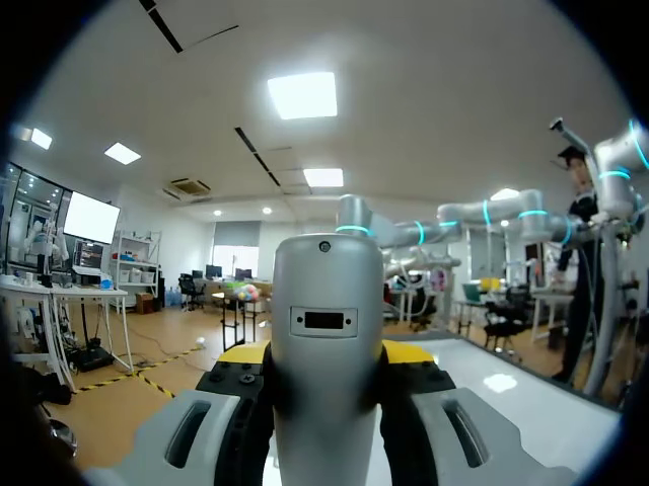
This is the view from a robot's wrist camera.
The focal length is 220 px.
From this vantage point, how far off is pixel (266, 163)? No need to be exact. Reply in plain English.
The camera is separated from pixel (266, 163) by 297 cm.
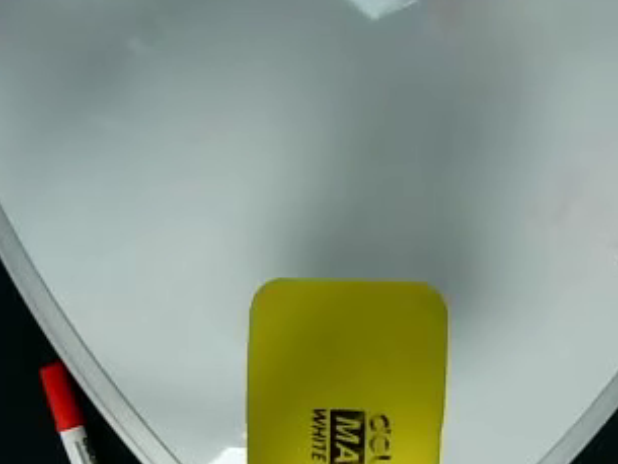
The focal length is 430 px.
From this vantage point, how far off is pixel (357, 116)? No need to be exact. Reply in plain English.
The camera is separated from pixel (357, 116) by 22 cm.
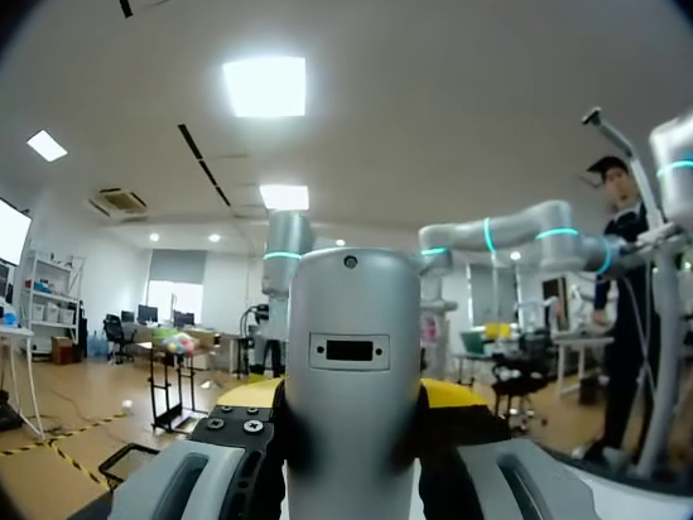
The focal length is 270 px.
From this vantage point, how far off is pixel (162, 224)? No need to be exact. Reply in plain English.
The camera is separated from pixel (162, 224) by 385 cm.
